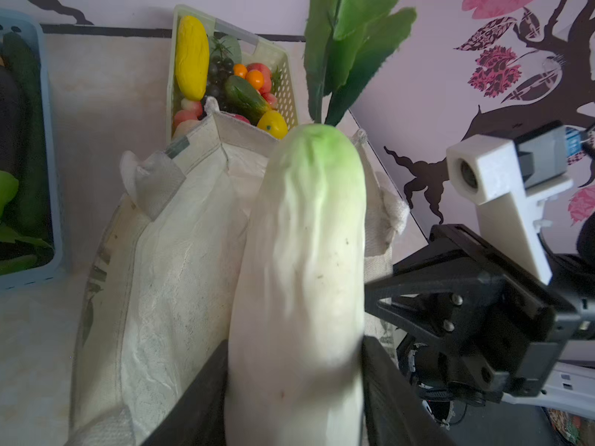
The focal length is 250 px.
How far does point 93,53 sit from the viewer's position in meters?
0.383

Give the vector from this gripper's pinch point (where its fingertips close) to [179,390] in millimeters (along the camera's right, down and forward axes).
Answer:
(-72, 51, 62)

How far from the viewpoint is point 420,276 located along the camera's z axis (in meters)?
0.170

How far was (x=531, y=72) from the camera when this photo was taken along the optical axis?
1.483 ft

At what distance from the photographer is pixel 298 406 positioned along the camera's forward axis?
72 mm

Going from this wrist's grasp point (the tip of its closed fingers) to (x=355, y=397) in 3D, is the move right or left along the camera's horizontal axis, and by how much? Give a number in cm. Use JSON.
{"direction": "right", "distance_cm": 1.9}

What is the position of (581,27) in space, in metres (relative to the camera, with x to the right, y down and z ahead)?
(0.460, -0.296, 0.393)

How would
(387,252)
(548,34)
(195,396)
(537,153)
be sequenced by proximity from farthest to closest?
(548,34) > (387,252) > (537,153) > (195,396)

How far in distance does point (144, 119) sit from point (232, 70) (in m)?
0.169

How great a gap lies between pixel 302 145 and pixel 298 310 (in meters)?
0.054

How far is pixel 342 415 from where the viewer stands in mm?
75

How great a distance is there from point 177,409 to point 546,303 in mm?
184

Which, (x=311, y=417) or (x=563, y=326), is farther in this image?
(x=563, y=326)

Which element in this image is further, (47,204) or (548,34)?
(548,34)

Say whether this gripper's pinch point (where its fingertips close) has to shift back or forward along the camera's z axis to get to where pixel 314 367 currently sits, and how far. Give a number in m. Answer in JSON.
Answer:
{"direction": "back", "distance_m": 0.021}

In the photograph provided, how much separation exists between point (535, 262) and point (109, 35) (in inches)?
24.91

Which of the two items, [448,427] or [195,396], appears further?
[448,427]

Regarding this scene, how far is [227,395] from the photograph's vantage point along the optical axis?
0.265 ft

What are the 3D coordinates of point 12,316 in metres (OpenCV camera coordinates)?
(-0.294, 0.090, 0.259)

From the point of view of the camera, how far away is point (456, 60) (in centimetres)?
52.4

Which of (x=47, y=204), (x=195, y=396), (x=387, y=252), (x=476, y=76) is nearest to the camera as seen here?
(x=195, y=396)

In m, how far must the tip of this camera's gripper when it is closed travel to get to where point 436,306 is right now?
0.135

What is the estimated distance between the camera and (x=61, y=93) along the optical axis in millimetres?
342

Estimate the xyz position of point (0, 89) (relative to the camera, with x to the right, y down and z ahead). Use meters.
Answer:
(-0.286, -0.120, 0.231)

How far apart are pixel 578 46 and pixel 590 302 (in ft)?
1.605

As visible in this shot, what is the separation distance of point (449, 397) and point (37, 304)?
0.578 meters

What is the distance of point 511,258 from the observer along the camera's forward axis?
6.60 inches
